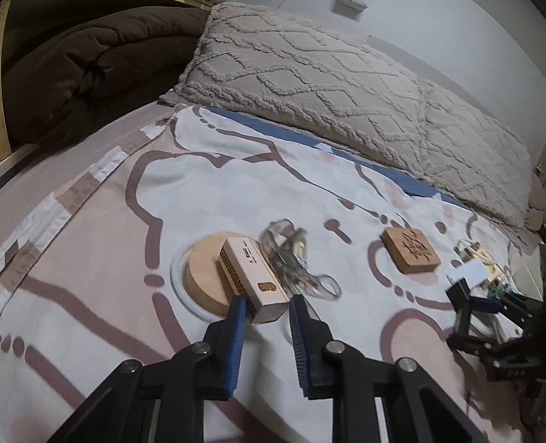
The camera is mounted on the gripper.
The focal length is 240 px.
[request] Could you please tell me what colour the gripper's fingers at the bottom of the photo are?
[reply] Black
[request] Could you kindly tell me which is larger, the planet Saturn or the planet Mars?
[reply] Saturn
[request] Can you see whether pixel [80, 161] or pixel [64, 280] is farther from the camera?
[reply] Probably pixel [80, 161].
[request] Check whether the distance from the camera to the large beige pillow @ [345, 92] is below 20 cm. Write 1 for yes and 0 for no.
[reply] 0
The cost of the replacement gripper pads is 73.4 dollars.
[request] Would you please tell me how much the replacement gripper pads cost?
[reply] 73.4 dollars
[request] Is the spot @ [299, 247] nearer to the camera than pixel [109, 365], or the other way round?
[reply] The nearer one is pixel [109, 365].
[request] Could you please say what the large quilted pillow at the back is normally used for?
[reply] Resting or leaning on
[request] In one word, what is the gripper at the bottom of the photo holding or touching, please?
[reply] Block
